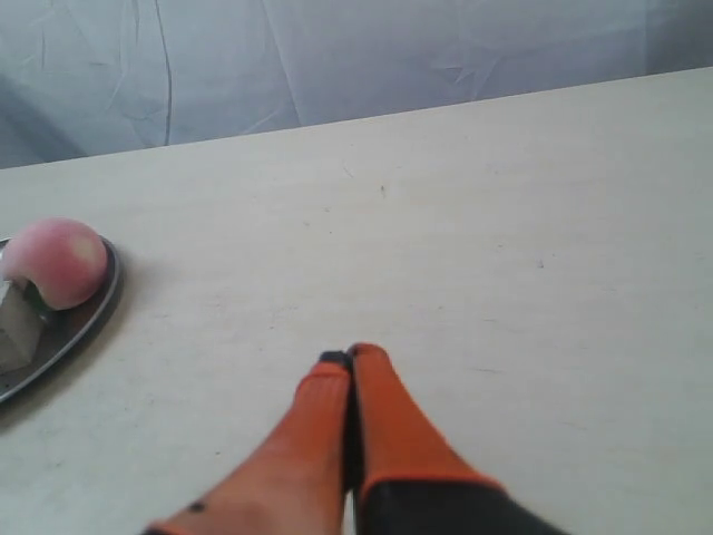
The peach at column 61, row 260 is how far from the camera? Roughly is fine. Answer in a sentence.
The estimated depth of the peach at column 61, row 260 from the camera is 17 inches.
